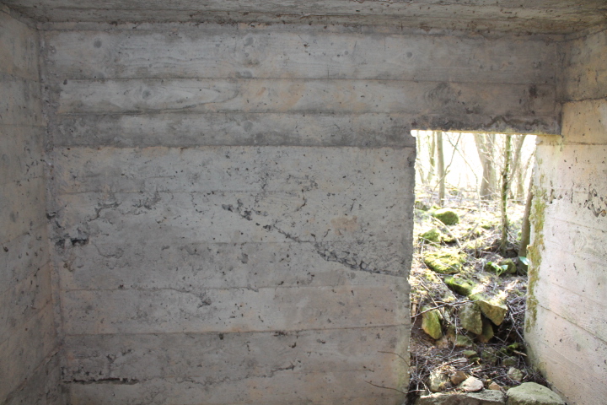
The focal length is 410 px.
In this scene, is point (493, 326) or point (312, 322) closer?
point (312, 322)

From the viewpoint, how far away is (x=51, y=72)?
7.91ft

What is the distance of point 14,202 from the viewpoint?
2176 mm

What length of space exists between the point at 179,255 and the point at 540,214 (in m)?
2.55

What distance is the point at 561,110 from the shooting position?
2678 mm

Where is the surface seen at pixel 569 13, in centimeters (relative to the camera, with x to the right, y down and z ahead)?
(144, -102, 224)

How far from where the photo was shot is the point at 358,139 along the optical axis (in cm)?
254

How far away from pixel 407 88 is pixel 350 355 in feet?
5.71

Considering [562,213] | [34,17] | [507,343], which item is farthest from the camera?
[507,343]

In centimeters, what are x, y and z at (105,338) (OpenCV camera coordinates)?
(-125, 86, 261)

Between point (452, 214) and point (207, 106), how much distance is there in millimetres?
4038

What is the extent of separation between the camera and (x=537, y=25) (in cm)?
245

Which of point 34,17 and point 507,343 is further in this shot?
point 507,343

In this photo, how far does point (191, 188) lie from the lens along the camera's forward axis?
99.7 inches

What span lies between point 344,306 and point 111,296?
1464mm

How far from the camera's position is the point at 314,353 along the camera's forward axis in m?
2.69

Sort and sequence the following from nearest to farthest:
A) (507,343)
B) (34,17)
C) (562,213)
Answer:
1. (34,17)
2. (562,213)
3. (507,343)

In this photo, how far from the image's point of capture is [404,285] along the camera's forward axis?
267 cm

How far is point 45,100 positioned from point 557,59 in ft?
10.3

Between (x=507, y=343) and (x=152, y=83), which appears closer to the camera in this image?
(x=152, y=83)

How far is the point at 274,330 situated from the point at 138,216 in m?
1.11

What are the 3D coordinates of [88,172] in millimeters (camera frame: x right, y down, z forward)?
(-1292, -180, 2494)

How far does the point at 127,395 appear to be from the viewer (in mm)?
2670
